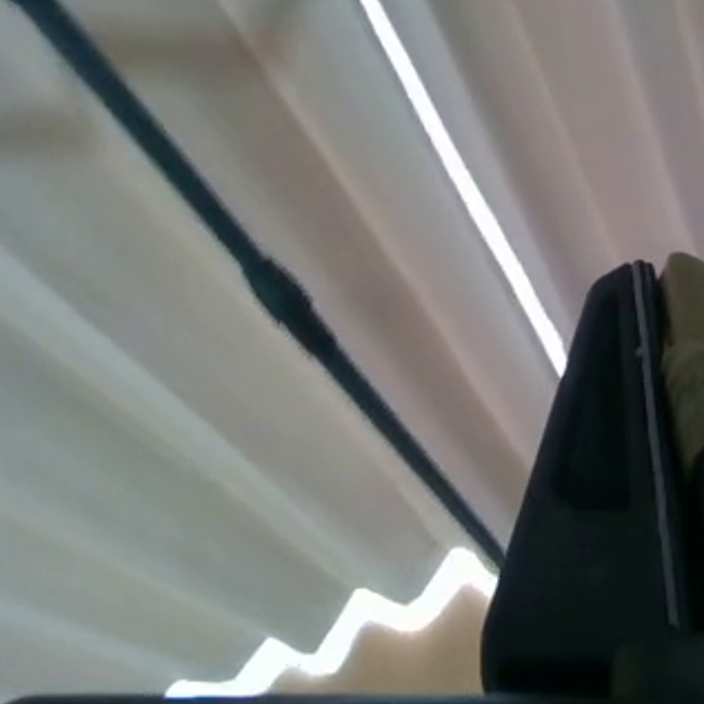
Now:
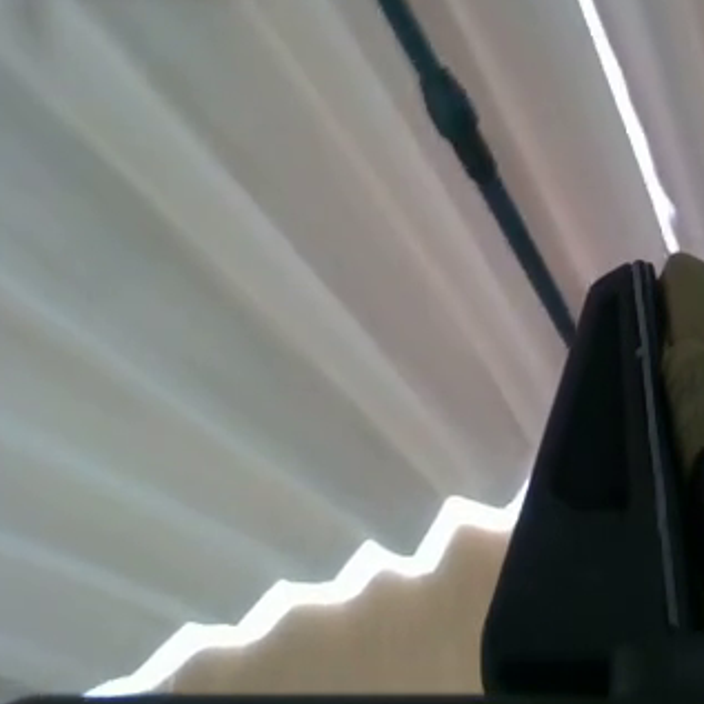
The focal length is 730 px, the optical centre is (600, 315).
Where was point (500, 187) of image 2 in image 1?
[343, 358]
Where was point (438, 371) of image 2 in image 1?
[332, 489]
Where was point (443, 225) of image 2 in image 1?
hidden
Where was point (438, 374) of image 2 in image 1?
[332, 491]
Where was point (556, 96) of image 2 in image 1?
[434, 239]
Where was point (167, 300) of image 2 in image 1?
[36, 431]
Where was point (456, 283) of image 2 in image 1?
[346, 406]
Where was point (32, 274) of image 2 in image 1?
out of view
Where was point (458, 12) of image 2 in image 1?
[329, 162]
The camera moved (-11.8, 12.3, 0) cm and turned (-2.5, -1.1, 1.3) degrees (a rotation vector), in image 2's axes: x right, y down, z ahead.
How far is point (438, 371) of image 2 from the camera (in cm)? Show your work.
In image 1: (332, 489)
Lens distortion: small
With the camera's turn undone = (332, 489) rotated by (2.5, 1.1, -1.3) degrees = (354, 460)
Parallax in y = 460 - 371 = 89 px
Pixels from centre = 460 - 315 = 145 px
Depth = (focal length · move down - pixels from centre · move ahead) / parallax = (730 · 12.3 - 145 · 0) / 89 = (8979 - 0) / 89 = 8979 / 89 = 100.9 cm
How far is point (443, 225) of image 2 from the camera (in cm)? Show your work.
In image 1: hidden, so can't triangulate
Estimated depth ≈ 84.2 cm
